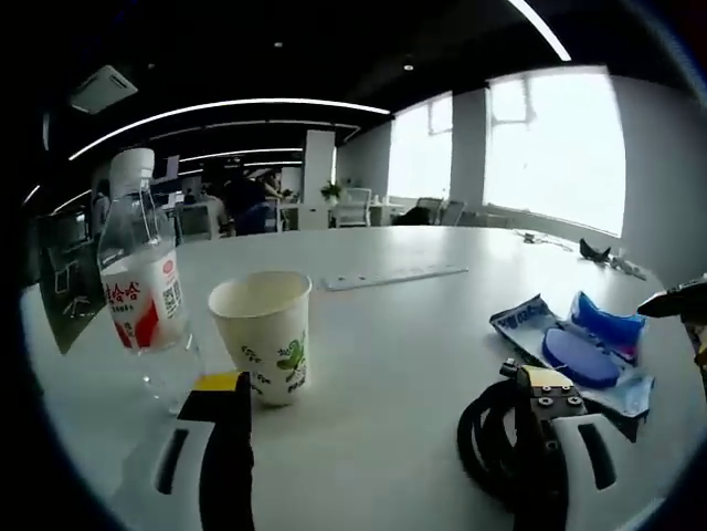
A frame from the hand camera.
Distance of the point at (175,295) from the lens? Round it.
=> about 0.10 m
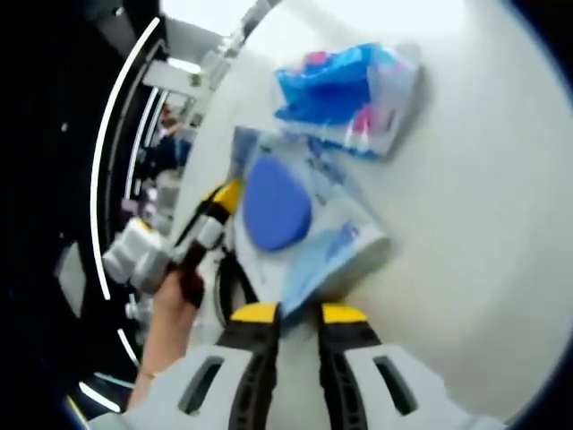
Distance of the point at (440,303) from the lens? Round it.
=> about 0.07 m
